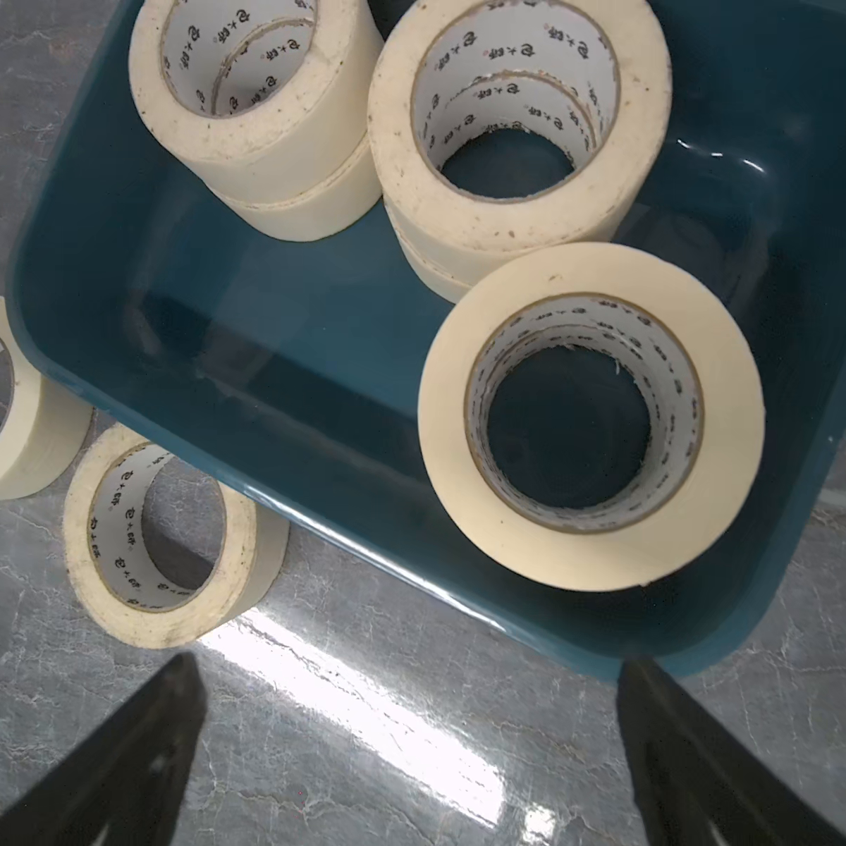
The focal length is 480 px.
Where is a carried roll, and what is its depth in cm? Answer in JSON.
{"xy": [249, 80], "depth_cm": 26.9}
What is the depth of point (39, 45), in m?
0.357
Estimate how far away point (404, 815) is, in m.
0.241
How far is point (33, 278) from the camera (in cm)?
24.4
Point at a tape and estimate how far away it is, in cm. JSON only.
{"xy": [560, 72], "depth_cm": 21.5}
